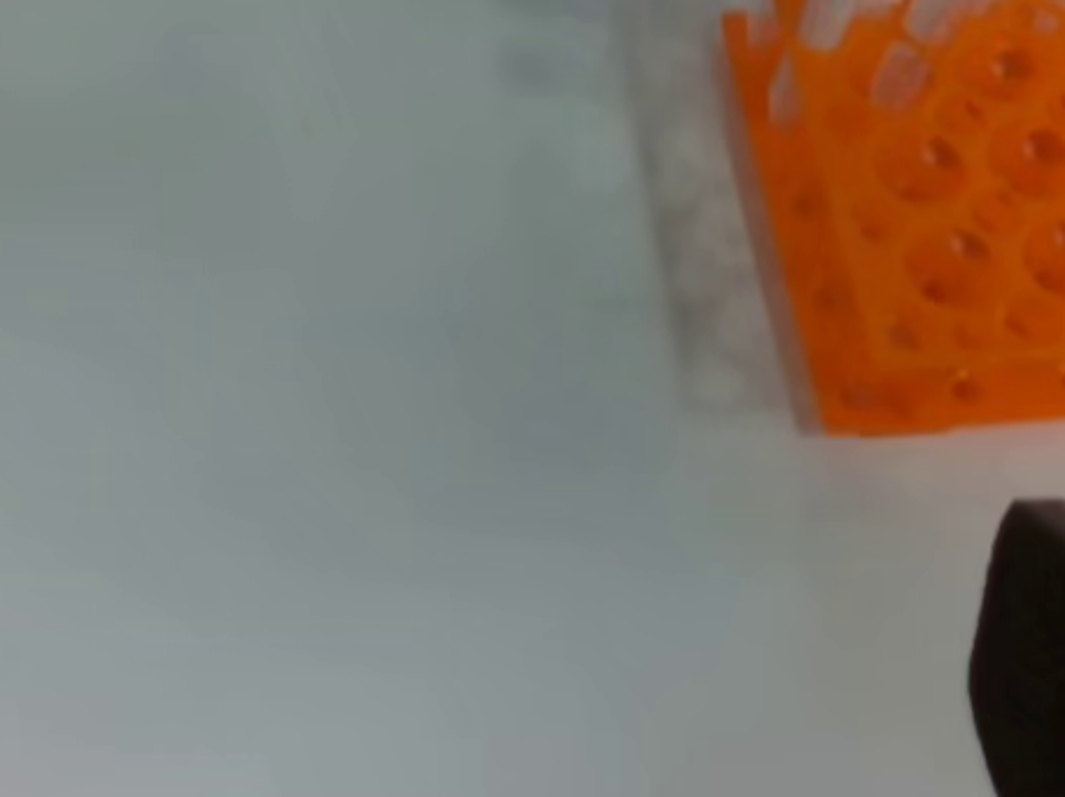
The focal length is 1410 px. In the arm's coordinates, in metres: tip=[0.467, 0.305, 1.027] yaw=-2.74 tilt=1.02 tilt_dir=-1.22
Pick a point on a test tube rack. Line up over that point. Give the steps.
Test tube rack: at (963, 238)
Where the gripper would land: below the picture
Gap right in the picture ≈ 0.175 m
Gap up in the picture ≈ 0.200 m
Picture right, in the arm's axes = (cos(yaw), sin(yaw)) = (cos(-2.74), sin(-2.74)) = (-0.920, -0.391)
Picture up, in the arm's axes = (-sin(yaw), cos(yaw)) = (0.391, -0.920)
Move = gap right × picture right + gap up × picture up = 0.175 × (-0.920, -0.391) + 0.200 × (0.391, -0.920) = (-0.083, -0.252) m
Goal = tip + move = (0.467, 0.305) + (-0.083, -0.252) = (0.384, 0.053) m
Length of the move = √((-0.083)² + (-0.252)²) = 0.265 m
Lined up before moving (within 0.02 m)? 0.265 ≥ 0.02, so no
